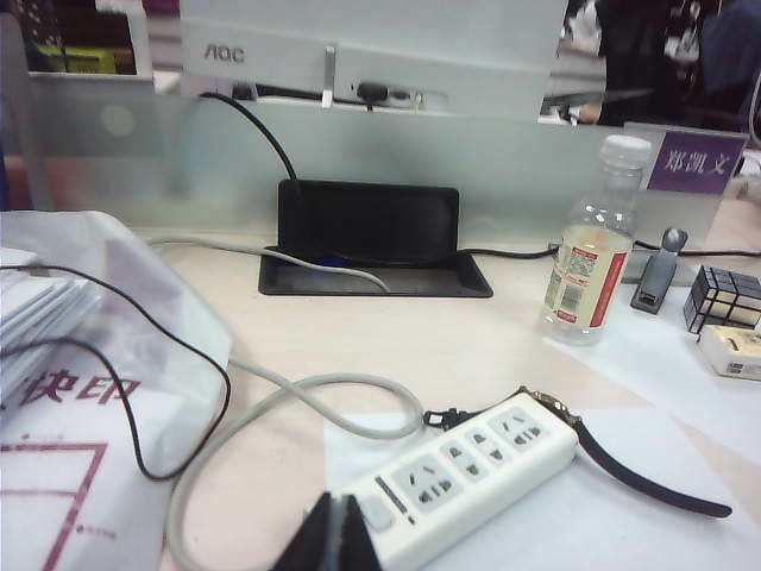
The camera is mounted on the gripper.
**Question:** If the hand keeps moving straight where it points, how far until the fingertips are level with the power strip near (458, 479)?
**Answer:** 17.8 centimetres ahead.

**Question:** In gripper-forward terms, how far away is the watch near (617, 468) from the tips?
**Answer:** Looks like 21.8 centimetres.

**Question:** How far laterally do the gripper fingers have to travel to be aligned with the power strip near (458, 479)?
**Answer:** 5.1 centimetres to the right.

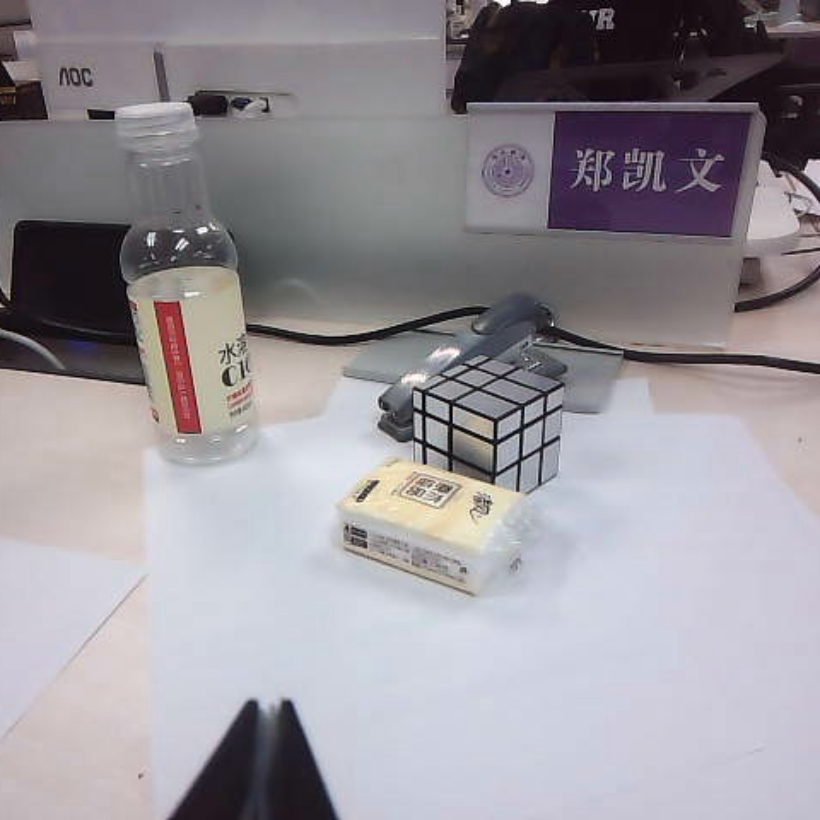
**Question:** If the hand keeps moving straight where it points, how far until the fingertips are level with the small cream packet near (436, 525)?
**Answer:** 21.4 centimetres ahead.

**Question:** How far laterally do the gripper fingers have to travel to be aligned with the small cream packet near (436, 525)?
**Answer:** 4.9 centimetres to the right.

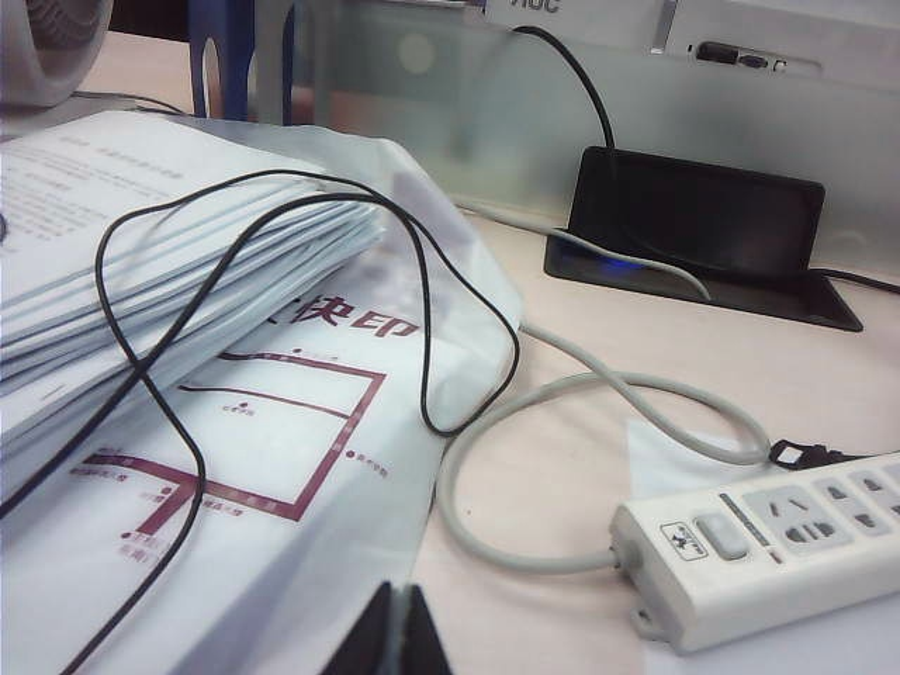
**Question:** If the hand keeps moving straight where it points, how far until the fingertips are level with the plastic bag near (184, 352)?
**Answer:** 19.5 centimetres ahead.

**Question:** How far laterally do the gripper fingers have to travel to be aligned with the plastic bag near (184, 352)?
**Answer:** 12.3 centimetres to the left.

